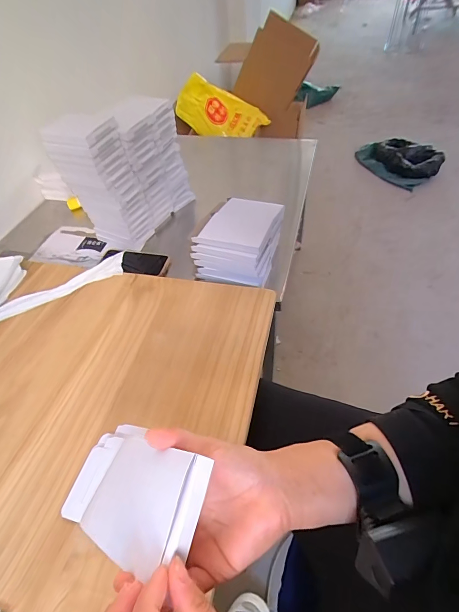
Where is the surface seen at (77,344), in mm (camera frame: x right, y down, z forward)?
(-270, 69, 587)

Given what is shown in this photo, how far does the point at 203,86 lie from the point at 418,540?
170.6cm

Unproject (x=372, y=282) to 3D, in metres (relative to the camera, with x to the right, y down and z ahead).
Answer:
(0.585, -0.095, 1.347)

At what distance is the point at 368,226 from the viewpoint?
1.53 m

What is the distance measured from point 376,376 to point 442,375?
0.20 m

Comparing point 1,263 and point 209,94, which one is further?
point 209,94

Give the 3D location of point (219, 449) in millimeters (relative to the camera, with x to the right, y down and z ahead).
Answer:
(-8, 114, 261)

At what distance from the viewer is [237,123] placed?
159.7 cm

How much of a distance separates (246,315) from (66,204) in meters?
0.77

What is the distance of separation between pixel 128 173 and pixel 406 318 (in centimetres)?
104.8

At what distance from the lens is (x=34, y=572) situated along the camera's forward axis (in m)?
0.36

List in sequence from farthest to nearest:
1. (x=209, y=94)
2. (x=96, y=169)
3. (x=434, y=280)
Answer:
1. (x=209, y=94)
2. (x=434, y=280)
3. (x=96, y=169)

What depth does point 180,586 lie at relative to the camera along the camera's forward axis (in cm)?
19.4

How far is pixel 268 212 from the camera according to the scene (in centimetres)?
69.3

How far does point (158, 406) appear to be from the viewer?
49.4cm

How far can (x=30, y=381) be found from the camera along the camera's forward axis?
1.764 ft

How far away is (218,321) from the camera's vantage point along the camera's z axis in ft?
1.91

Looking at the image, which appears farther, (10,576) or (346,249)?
(346,249)

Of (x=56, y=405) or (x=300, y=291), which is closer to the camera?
(x=56, y=405)

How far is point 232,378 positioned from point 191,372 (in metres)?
0.07

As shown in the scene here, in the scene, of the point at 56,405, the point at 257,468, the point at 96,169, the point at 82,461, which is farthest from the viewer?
the point at 96,169

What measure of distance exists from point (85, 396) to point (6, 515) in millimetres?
164

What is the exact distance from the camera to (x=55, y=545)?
1.238 feet
